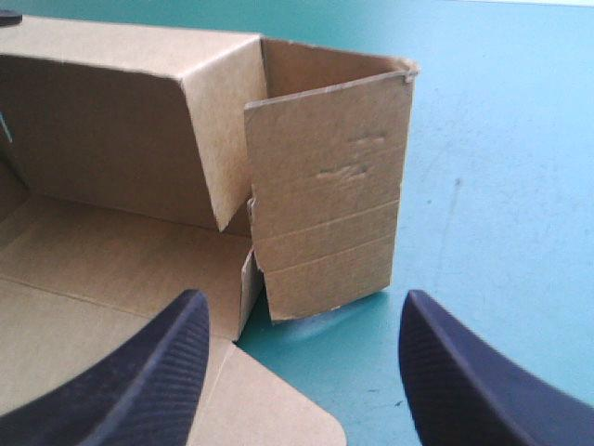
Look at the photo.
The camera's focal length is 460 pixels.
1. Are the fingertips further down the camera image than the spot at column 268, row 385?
No.
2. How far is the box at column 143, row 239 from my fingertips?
0.329 m.
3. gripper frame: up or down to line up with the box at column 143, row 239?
Down.
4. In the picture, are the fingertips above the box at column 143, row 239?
No.
